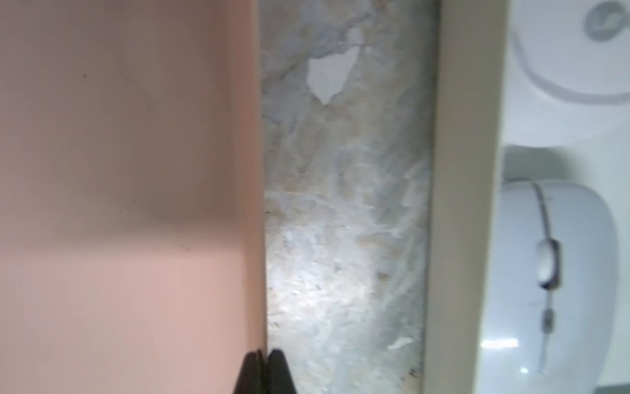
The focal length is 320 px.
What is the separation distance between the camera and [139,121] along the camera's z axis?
4.04 inches

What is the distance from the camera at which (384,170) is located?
129 millimetres

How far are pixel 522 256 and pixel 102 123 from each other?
0.152m

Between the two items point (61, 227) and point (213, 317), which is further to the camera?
point (213, 317)

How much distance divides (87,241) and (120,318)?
33 mm

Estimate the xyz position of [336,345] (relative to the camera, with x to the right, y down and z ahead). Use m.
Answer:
(0.008, 0.061, 0.149)

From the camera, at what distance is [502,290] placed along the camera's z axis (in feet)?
0.419

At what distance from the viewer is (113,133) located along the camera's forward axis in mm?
102

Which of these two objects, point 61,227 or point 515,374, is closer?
point 61,227

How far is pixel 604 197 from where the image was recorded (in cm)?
14.8

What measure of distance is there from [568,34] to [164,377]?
18.4cm

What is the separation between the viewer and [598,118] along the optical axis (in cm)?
11.8

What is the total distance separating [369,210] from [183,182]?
72mm

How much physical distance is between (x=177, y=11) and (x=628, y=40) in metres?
0.131

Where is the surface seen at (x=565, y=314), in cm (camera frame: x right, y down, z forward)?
(8.6, 3.8, 13.2)

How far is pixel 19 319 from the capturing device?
0.113 m

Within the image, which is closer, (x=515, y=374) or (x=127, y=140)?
(x=127, y=140)

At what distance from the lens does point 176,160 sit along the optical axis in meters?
0.109

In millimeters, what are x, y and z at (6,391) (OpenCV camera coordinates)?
(-130, 77, 121)

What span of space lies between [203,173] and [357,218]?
2.44 inches

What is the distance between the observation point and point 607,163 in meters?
0.143
